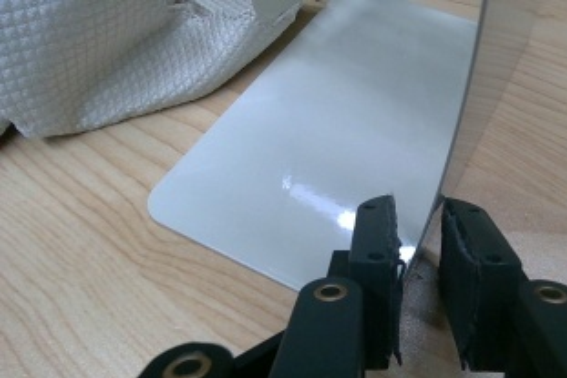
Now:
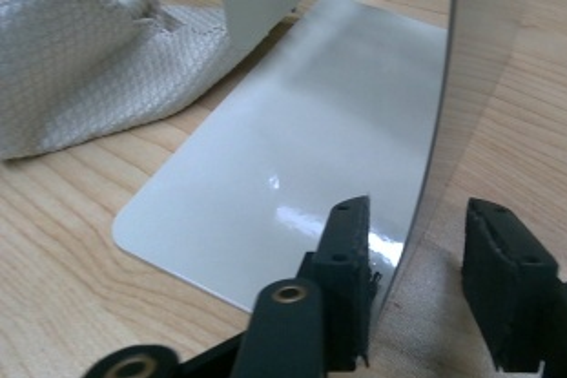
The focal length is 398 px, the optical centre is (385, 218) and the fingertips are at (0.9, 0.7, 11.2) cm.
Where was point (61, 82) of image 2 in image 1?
[101, 63]
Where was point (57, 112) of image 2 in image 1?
[95, 92]
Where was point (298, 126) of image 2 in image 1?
[322, 109]
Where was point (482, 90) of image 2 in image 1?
[499, 76]
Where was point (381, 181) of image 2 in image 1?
[403, 163]
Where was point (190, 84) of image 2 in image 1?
[220, 67]
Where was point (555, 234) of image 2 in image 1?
out of view
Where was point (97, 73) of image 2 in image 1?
[133, 56]
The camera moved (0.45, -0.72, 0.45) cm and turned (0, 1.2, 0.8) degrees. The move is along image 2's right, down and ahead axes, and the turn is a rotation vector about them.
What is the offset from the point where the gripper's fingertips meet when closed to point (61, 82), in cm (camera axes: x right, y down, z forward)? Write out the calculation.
Same point in image 1: (101, 63)
Lens distortion: small
With the camera's turn undone = (101, 63) rotated by (0, -1.2, -0.8) degrees = (86, 65)
Shift in x = 86 - 61 = 25 px
Pixels from centre = 86 - 385 = -299 px
Depth = (focal length * move right - pixels from centre * move ahead) / shift = (398 * 0.45 - (-299) * 0.45) / 25 = (179.1 - (-134.55)) / 25 = 313.65 / 25 = 12.5 cm
Right of the camera: about -10.3 cm
Down from the camera: about -4.4 cm
Offset = (right, down, depth) - fingertips = (-10.3, -4.4, 12.5) - (0.9, 0.7, 11.2) = (-11.2, -5.1, 1.3) cm
Would the fingertips close on that exact spot? no
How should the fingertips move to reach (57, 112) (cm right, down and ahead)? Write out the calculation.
Same point in image 1: (95, 92)
Lens distortion: small
With the camera's turn undone = (95, 92) rotated by (0, -1.2, -0.8) degrees = (80, 94)
Shift in x = 80 - 57 = 23 px
Pixels from centre = 80 - 385 = -305 px
Depth = (focal length * move right - pixels from centre * move ahead) / shift = (398 * 0.45 - (-305) * 0.45) / 23 = (179.1 - (-137.25)) / 23 = 316.35 / 23 = 13.8 cm
Right of the camera = (x - centre x) * depth / focal length = (57 - 385) * 13.8 / 398 = -11.4 cm
Down from the camera = (y - centre y) * depth / focal length = (112 - 218) * 13.8 / 398 = -3.7 cm
Offset = (right, down, depth) - fingertips = (-11.4, -3.7, 13.8) - (0.9, 0.7, 11.2) = (-12.3, -4.4, 2.6) cm
Would the fingertips close on that exact spot? no
